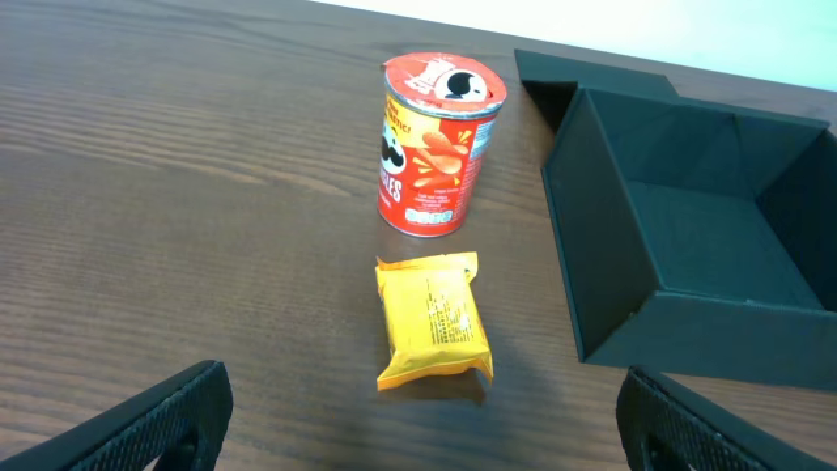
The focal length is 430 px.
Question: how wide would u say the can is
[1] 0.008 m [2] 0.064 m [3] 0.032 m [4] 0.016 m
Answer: [2] 0.064 m

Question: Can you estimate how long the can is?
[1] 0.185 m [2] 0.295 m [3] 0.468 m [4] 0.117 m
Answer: [4] 0.117 m

